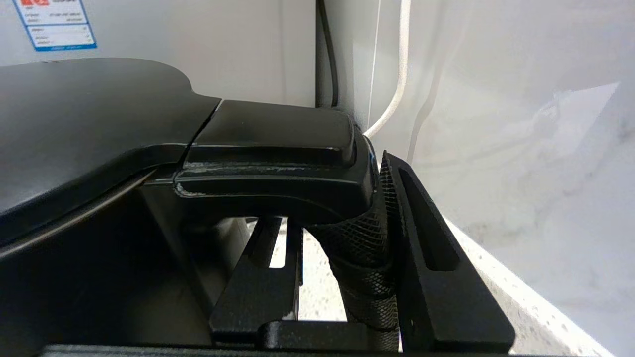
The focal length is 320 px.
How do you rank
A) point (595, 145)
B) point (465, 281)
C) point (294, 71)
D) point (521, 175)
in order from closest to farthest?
point (465, 281) → point (595, 145) → point (521, 175) → point (294, 71)

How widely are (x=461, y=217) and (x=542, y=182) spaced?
8.3 cm

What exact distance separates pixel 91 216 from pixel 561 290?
0.261m

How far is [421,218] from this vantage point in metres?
0.101

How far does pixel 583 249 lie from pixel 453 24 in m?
0.177

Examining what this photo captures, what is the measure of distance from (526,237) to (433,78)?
144mm

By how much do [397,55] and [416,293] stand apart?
28.1 centimetres

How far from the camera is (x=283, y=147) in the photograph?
83 millimetres

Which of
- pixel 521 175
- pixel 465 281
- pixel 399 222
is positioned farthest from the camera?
pixel 521 175

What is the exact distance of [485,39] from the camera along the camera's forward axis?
8.60 inches

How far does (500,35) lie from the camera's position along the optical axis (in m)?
0.209

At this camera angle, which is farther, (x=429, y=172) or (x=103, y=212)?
(x=429, y=172)

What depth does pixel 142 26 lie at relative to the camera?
0.943 ft

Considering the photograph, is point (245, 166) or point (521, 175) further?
point (521, 175)

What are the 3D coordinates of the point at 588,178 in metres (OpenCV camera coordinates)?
(0.152, -0.002, 0.181)

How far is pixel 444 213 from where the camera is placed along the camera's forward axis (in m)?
0.298

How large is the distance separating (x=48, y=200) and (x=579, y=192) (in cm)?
24.3

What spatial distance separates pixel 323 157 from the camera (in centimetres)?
8.4

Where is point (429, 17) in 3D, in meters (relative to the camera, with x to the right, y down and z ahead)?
(0.088, -0.134, 0.259)

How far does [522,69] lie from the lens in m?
0.201

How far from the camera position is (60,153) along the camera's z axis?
0.266 ft

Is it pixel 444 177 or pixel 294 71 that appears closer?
pixel 444 177

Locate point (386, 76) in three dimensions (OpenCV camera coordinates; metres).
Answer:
(0.067, -0.109, 0.332)
